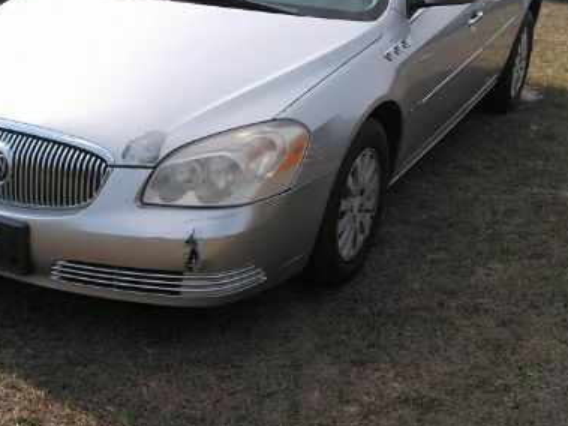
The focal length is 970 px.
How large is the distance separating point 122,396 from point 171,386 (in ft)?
0.60

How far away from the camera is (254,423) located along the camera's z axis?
10.5ft

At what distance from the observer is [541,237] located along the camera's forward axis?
188 inches

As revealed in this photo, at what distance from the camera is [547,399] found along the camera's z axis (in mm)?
3425

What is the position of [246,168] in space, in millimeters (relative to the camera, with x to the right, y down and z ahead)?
(-132, -152, 3369)

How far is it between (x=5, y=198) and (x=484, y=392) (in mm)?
1822

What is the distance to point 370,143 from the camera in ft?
13.2

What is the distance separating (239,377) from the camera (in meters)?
3.44

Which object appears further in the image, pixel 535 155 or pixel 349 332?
pixel 535 155

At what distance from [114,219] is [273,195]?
0.56 m

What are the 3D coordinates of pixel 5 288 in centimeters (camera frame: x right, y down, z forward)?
(-115, 31, 392)

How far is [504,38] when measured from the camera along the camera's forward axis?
603 cm

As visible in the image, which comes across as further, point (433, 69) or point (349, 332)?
point (433, 69)

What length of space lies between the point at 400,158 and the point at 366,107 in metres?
0.64

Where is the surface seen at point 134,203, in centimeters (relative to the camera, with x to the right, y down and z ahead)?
(-51, -3, 328)

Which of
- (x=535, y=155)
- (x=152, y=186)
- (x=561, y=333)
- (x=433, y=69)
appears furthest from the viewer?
(x=535, y=155)

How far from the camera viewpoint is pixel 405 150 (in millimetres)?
4506

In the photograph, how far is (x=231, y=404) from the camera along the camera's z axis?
3289mm

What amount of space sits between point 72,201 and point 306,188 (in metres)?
0.84

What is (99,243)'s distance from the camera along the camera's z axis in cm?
328

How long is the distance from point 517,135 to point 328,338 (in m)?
3.07

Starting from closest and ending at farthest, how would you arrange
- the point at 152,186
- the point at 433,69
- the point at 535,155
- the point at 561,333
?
the point at 152,186
the point at 561,333
the point at 433,69
the point at 535,155

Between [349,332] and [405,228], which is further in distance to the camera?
[405,228]
